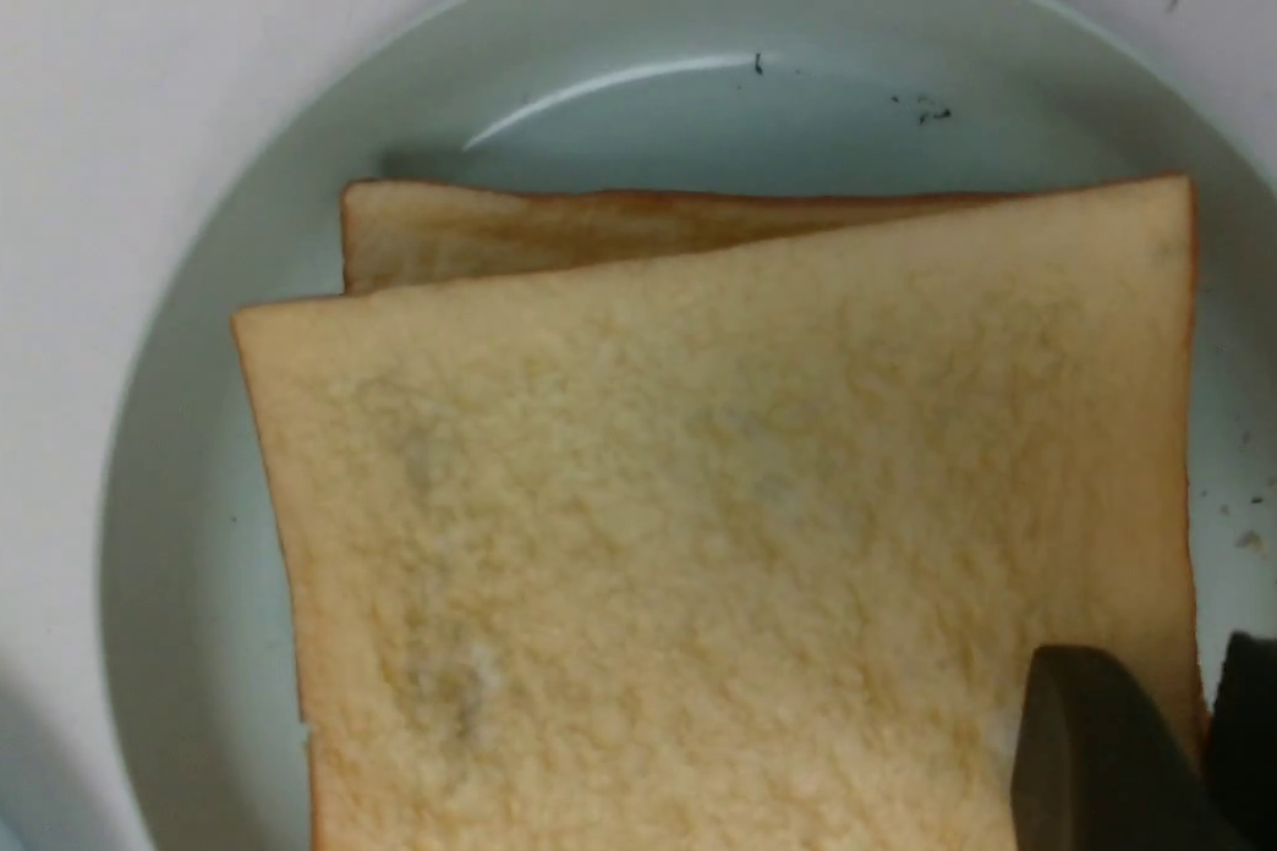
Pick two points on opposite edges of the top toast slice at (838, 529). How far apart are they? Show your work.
True size ≈ 11.0 cm
Opposite edges: (279, 532), (1186, 528)
Size in pixels = sqrt((1186 - 279)^2 + (532 - 528)^2) = 907 px
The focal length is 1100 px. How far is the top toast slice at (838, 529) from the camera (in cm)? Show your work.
Depth = focal length * true size / size in pixels = 1100 * 11.0 / 907 = 13.3 cm
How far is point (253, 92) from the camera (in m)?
0.19
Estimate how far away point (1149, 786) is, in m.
0.09
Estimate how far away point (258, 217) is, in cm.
17.1
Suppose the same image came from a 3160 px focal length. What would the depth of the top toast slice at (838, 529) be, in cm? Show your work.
Depth = focal length * true size / size in pixels = 3160 * 11.0 / 907 = 38.3 cm
